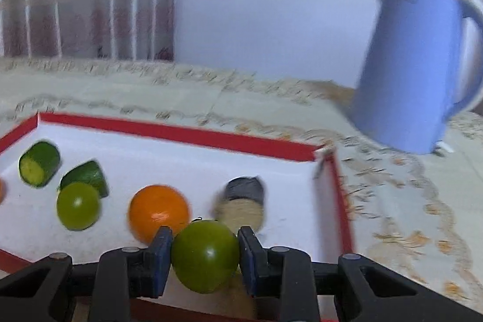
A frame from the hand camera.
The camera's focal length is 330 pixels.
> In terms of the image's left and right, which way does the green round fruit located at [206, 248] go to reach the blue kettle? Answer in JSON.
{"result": "right"}
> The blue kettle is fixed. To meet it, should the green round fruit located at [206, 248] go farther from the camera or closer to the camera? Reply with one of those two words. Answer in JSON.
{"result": "farther"}
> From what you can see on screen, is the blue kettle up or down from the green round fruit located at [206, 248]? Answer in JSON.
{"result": "up"}
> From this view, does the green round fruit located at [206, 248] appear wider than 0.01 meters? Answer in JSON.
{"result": true}
